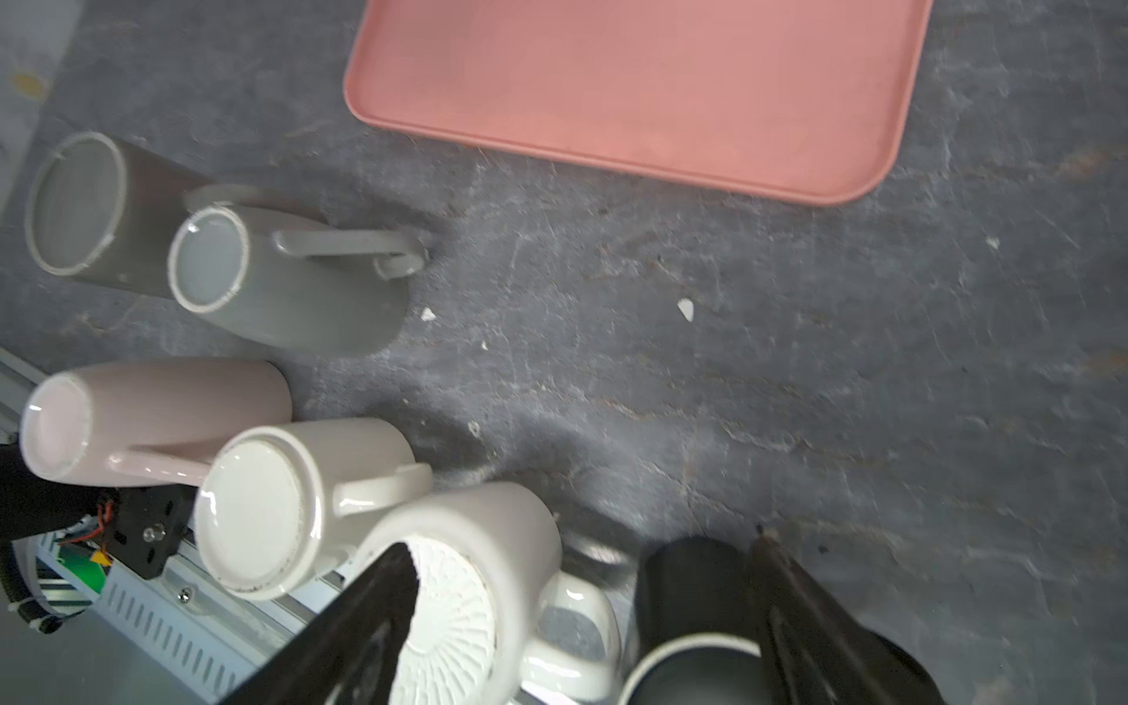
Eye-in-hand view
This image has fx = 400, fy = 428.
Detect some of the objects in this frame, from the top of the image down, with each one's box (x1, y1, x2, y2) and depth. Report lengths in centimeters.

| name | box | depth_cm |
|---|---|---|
| pink tray | [345, 0, 932, 205] | 24.3 |
| gray mug | [167, 204, 426, 356] | 20.7 |
| white mug | [194, 418, 432, 600] | 20.0 |
| white mug | [357, 482, 620, 705] | 16.9 |

